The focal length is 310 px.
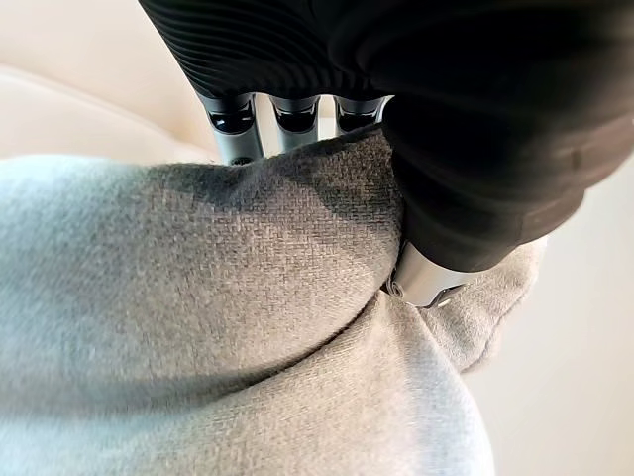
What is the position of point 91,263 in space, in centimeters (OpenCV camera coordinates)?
(-5.5, 0.2, 7.4)

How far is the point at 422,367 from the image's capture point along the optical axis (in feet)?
0.31

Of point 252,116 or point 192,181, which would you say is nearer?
point 192,181

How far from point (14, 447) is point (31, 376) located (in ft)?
0.08

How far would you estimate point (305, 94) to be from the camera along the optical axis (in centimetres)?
9.2

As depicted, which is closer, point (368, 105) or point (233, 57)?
point (233, 57)

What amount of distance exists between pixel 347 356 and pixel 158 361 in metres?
0.05

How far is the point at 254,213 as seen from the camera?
6.8 cm

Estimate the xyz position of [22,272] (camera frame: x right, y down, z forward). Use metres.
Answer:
(-0.072, 0.004, 0.074)

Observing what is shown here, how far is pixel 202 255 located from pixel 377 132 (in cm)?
5.0

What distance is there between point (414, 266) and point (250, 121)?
9.7cm

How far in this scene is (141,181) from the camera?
0.244ft

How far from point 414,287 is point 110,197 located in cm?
8.1

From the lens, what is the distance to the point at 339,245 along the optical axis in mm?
68

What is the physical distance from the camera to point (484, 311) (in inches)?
4.77

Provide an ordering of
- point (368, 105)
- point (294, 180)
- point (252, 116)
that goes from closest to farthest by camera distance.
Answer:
point (294, 180)
point (368, 105)
point (252, 116)

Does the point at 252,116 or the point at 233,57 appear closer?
the point at 233,57

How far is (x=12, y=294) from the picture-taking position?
74 millimetres

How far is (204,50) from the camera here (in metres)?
0.07

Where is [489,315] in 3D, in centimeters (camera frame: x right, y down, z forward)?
(6.5, 2.3, 12.2)

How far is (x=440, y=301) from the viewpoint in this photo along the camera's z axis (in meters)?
0.10

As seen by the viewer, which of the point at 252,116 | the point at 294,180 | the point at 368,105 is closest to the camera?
the point at 294,180

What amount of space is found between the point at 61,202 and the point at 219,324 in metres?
0.05
